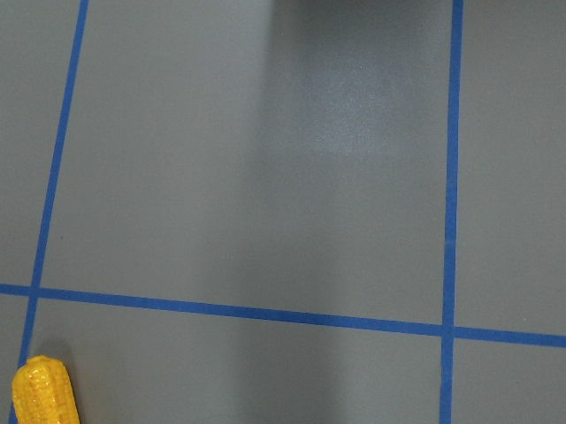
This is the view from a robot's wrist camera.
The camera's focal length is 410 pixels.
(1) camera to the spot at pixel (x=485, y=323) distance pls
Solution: ~36.0 centimetres
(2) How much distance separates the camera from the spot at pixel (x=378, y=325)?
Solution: ~37.0 centimetres
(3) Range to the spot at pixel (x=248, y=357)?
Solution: ~38.0 centimetres
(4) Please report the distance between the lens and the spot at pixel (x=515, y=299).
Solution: ~35.9 centimetres
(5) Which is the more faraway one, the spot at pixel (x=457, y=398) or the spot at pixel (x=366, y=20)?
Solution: The spot at pixel (x=366, y=20)
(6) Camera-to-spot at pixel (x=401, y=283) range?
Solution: ~37.3 centimetres
